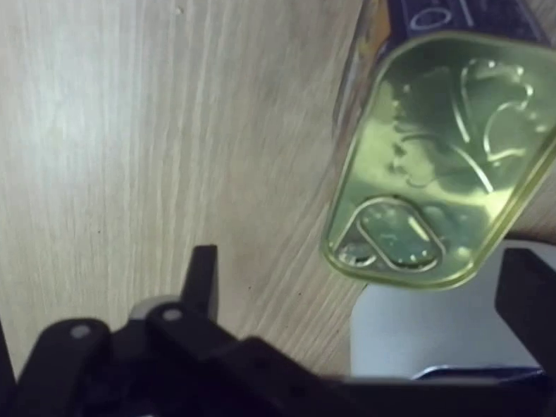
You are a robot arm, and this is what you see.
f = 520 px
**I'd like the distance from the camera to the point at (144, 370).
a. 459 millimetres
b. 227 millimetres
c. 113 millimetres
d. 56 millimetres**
c.

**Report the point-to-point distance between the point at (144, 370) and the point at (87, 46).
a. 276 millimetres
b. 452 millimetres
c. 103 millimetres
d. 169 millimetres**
d.

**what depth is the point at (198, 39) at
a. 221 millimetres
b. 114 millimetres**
a.

